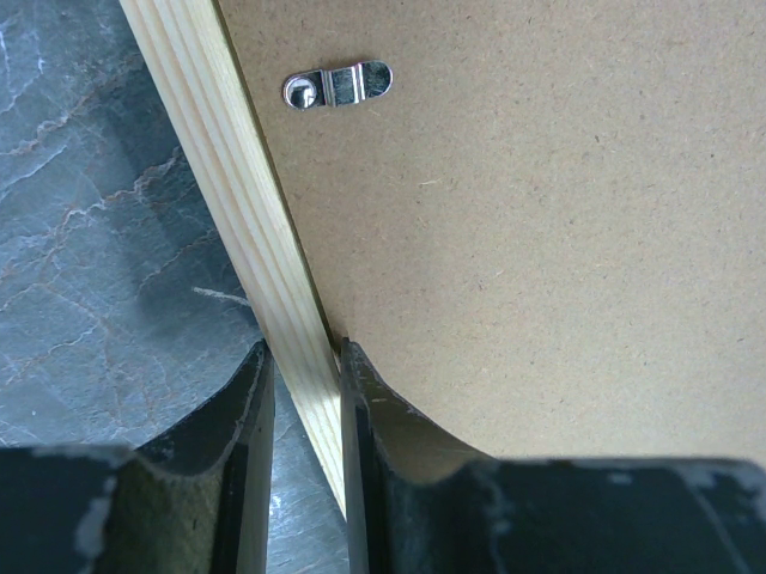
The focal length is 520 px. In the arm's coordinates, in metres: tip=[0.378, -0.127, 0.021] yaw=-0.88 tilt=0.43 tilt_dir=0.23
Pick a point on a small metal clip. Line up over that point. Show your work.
Small metal clip: at (340, 86)
Where the gripper would land: (308, 349)
Error right in the picture ≈ 0.008 m
Error up in the picture ≈ 0.071 m
Picture right, in the arm's axes = (cos(yaw), sin(yaw)) = (cos(-0.88), sin(-0.88)) = (0.637, -0.771)
Picture up, in the arm's axes = (-sin(yaw), cos(yaw)) = (0.771, 0.637)
Move = error right * picture right + error up * picture up = 0.008 * (0.637, -0.771) + 0.071 * (0.771, 0.637) = (0.060, 0.039) m
New position = tip + move = (0.378, -0.127) + (0.060, 0.039) = (0.438, -0.088) m
Distance to move = sqrt(0.060^2 + 0.039^2) = 0.072 m
Lined up before moving (within 0.02 m)? 0.072 >= 0.02, so no
